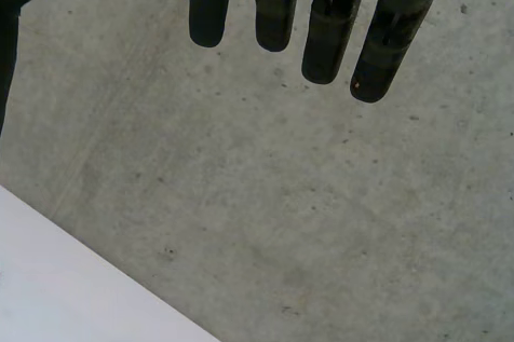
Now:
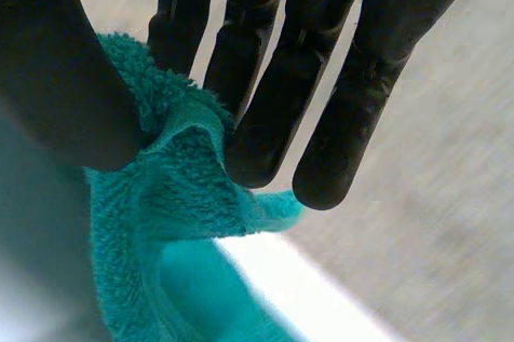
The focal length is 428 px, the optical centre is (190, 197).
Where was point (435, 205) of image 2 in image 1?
[278, 251]
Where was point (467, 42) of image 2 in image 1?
[284, 114]
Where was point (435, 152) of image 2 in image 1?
[272, 207]
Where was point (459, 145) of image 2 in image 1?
[290, 199]
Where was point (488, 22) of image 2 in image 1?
[298, 97]
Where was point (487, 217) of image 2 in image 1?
[318, 257]
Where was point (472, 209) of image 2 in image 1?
[306, 252]
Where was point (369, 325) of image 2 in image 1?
out of view
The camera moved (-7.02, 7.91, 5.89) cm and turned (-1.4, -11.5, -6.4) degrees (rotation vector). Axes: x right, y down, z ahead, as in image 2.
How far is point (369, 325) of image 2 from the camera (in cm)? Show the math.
Same point in image 1: out of view, so can't triangulate
Depth ≈ 59.4 cm
